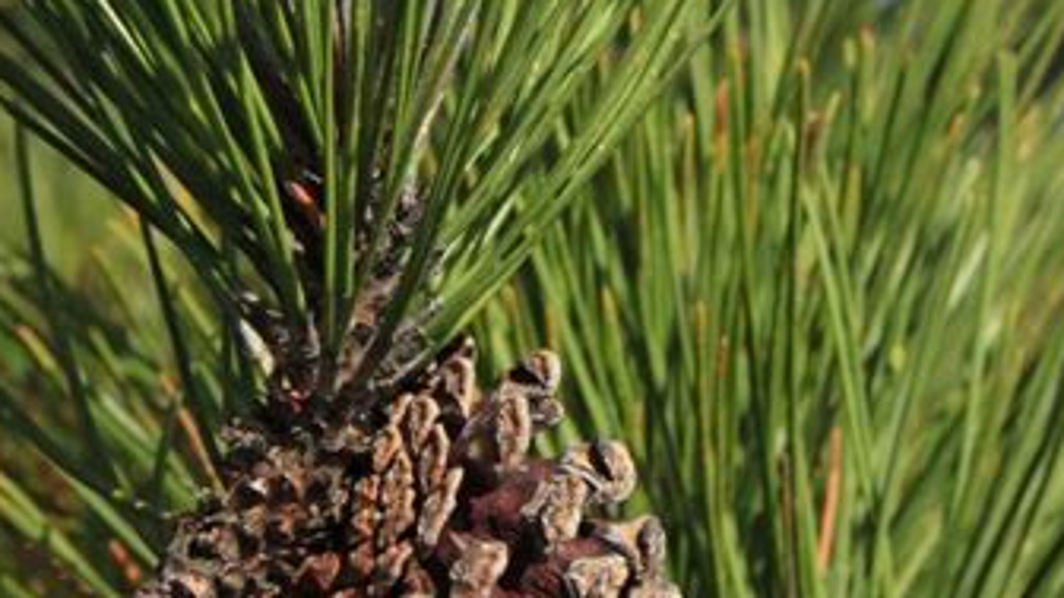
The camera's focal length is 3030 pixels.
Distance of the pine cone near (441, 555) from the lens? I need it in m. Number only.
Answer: 0.358
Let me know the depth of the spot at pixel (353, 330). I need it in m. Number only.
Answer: 0.354
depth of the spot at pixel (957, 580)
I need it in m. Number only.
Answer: 0.421
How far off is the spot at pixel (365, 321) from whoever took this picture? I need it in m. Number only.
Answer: 0.354
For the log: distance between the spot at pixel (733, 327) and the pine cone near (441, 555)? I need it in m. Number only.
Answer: 0.072
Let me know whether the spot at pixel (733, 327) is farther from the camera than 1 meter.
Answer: no
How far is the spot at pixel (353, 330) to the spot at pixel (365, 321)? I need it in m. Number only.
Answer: 0.002
